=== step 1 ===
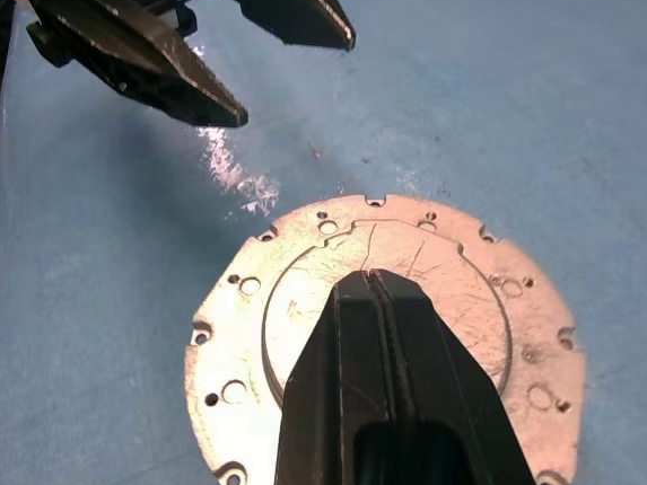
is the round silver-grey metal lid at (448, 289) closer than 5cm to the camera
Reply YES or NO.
NO
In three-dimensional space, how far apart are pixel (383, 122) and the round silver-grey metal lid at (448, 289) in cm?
14cm or so.
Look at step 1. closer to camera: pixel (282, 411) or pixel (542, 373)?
Looks like pixel (282, 411).
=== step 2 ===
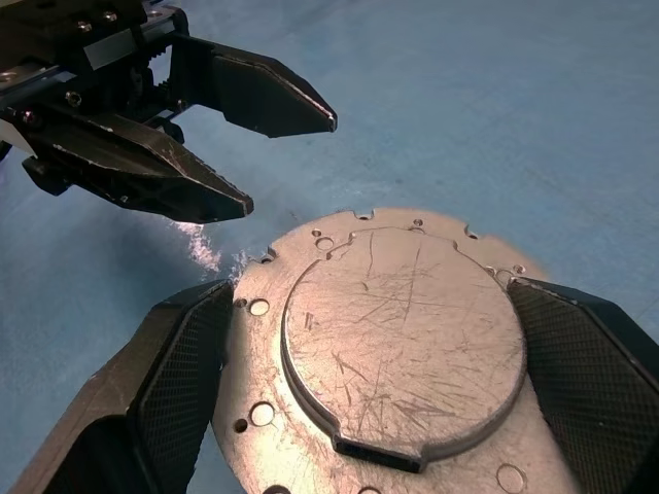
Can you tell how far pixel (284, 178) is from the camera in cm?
It's 24cm away.
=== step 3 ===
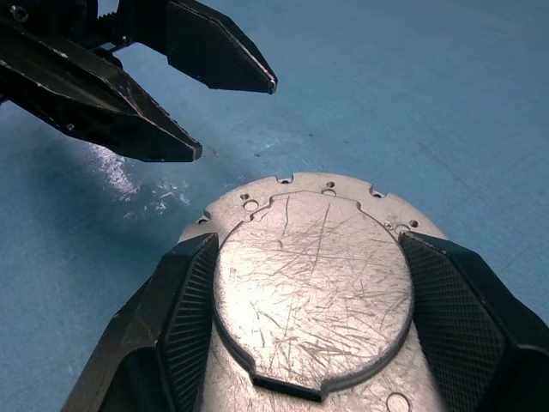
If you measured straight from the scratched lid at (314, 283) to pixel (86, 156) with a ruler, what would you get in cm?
I'd say 16cm.
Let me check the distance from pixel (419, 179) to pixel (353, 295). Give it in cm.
About 11cm apart.
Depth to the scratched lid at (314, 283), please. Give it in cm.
The camera is 9cm from the scratched lid at (314, 283).
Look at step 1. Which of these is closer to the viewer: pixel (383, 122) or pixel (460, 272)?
Pixel (460, 272), I think.
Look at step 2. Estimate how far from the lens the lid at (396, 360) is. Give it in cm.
9cm, roughly.
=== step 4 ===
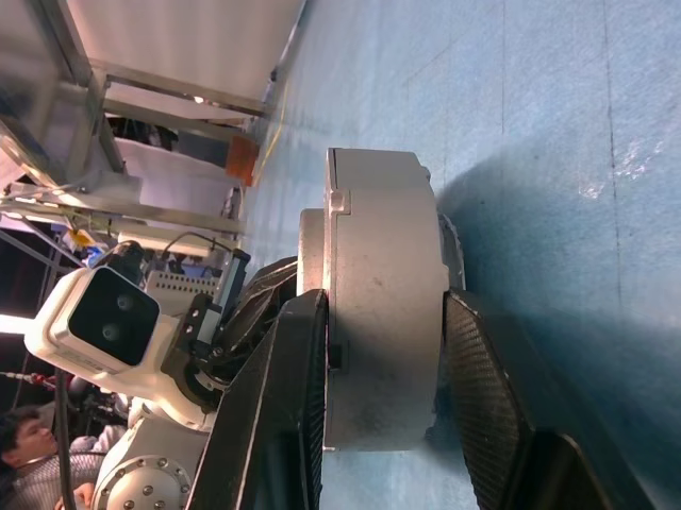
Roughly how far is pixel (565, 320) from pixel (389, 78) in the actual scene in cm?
Roughly 18cm in a straight line.
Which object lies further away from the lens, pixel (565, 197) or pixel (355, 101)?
Looks like pixel (355, 101).
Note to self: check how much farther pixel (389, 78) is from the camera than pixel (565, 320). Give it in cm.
Depth difference is 14cm.
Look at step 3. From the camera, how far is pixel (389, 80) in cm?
The depth is 24cm.
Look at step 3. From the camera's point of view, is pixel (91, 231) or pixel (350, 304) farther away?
Pixel (91, 231) is further away.
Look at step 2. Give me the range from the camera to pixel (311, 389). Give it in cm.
Roughly 8cm.
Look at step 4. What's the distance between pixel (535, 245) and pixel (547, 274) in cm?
It comes to 1cm.
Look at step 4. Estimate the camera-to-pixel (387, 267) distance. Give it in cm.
The depth is 10cm.
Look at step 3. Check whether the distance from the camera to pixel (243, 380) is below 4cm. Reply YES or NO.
NO
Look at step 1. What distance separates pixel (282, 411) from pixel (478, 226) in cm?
8cm or so.
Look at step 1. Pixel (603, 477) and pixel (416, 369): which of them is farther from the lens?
That's pixel (603, 477).
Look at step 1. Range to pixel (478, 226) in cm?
It's 13cm away.
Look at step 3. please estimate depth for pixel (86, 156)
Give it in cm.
It's roughly 20cm from the lens.
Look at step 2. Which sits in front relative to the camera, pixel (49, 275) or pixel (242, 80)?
Pixel (242, 80) sits closer.
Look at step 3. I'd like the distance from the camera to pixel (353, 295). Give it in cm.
About 9cm from the camera.
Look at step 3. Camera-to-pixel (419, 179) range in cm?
18cm, roughly.
